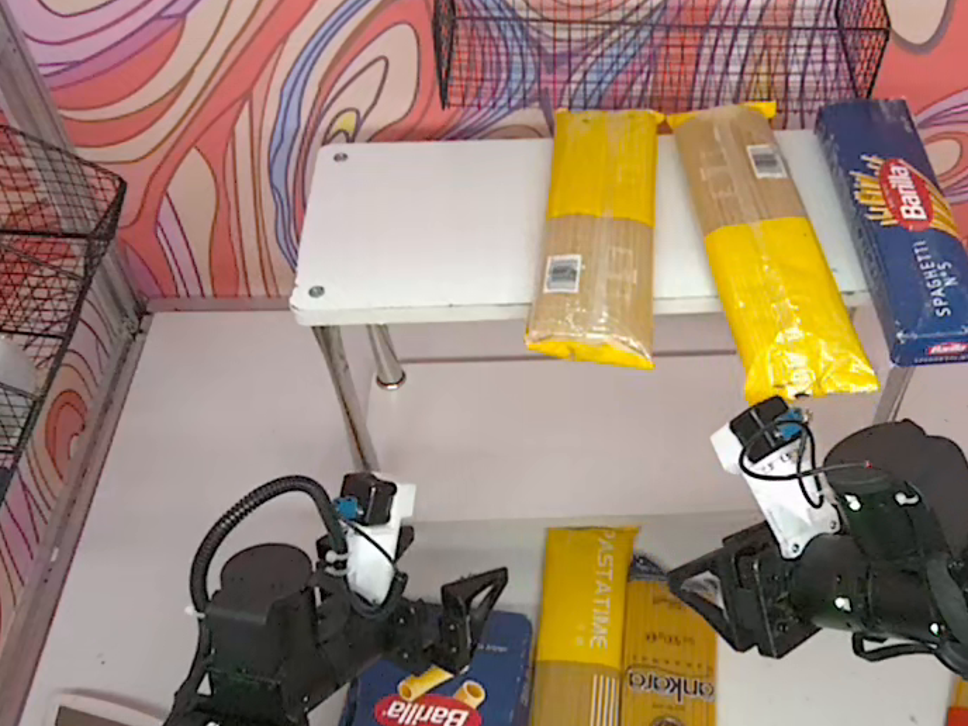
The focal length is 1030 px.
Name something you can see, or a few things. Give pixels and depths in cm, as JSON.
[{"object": "clear yellow-top spaghetti bag", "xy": [597, 303], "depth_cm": 72.4}, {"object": "blue Barilla spaghetti box", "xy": [937, 313], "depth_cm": 69.0}]
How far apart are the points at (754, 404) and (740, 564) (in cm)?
9.7
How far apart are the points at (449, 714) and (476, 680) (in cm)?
3.5
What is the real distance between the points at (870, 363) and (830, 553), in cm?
15.0
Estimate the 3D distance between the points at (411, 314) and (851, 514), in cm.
35.6
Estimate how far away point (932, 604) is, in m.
0.529
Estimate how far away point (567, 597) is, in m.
0.968
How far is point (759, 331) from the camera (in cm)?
70.2
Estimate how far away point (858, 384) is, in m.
0.686
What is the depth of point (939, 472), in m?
0.514
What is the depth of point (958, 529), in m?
0.522
